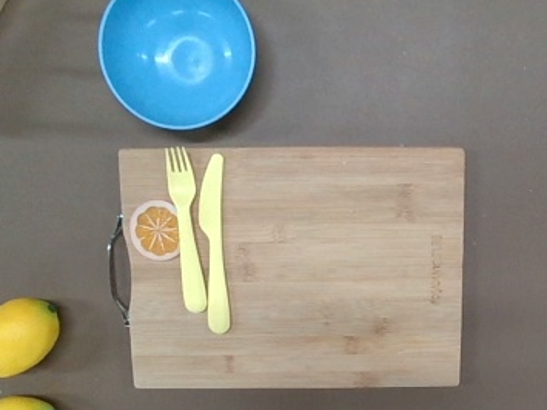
The camera is separated from the point at x=424, y=142 by 0.57m.
From the viewpoint of this photo, the point at x=270, y=252 is 0.58m away.
Looking through the camera, the point at x=367, y=190 is about 0.57m away.
The real-world distance between the point at x=125, y=352 and the point at x=31, y=154 is approximately 0.21m.
In this image, the depth of the point at x=88, y=198 is roughly 0.62m.
